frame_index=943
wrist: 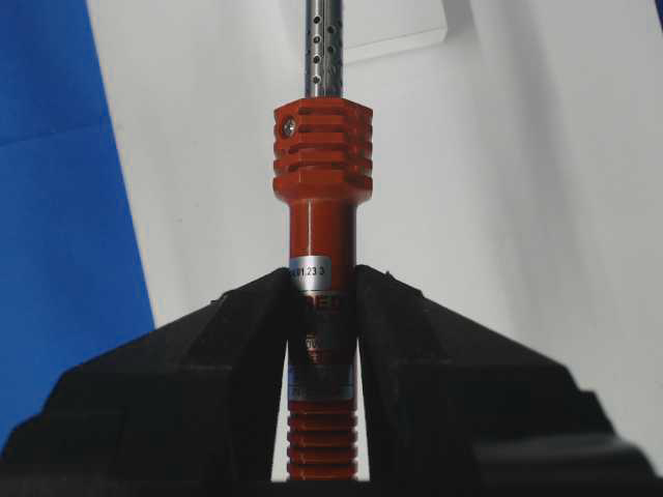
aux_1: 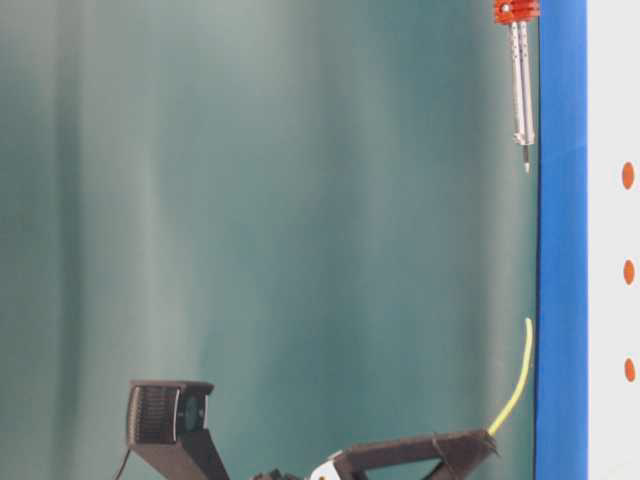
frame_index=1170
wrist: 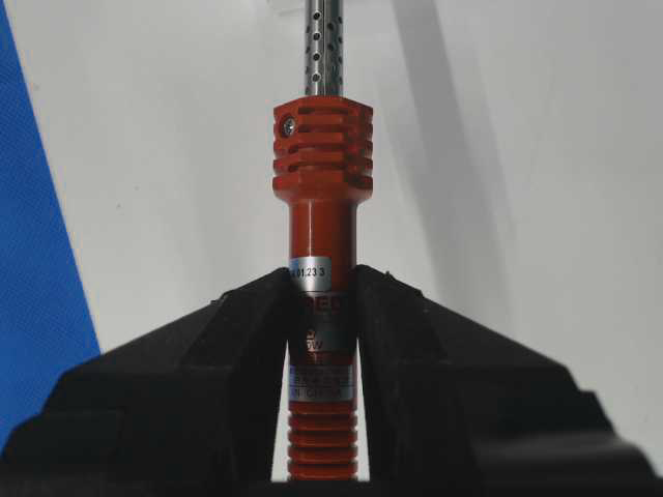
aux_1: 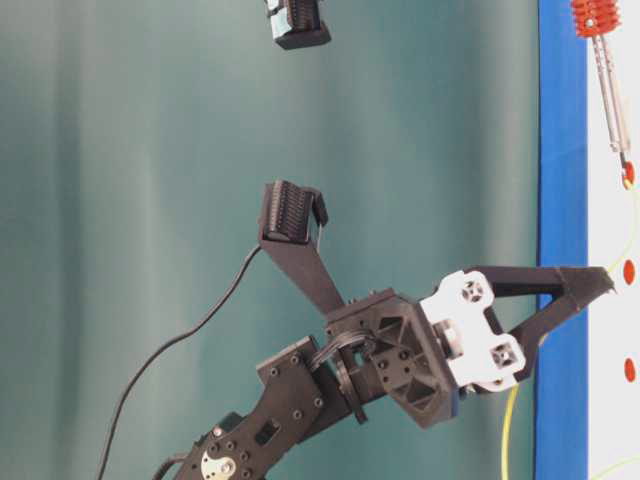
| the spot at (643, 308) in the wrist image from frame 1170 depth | 223 millimeters |
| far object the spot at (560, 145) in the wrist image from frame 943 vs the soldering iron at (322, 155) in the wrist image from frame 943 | the spot at (560, 145) in the wrist image from frame 943 |
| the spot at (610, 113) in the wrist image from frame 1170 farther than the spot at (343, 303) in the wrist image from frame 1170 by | 60 millimeters |
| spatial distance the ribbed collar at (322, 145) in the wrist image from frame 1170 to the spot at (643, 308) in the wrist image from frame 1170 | 133 millimeters |
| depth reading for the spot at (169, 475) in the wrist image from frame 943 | 69 millimeters |
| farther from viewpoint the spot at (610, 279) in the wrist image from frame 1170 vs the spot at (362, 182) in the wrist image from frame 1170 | the spot at (610, 279) in the wrist image from frame 1170 |
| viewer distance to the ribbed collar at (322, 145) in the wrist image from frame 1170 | 155 millimeters |
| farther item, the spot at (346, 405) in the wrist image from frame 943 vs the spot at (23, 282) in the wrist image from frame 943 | the spot at (23, 282) in the wrist image from frame 943 |
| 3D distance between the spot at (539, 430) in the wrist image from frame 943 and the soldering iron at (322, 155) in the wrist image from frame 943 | 94 millimeters |
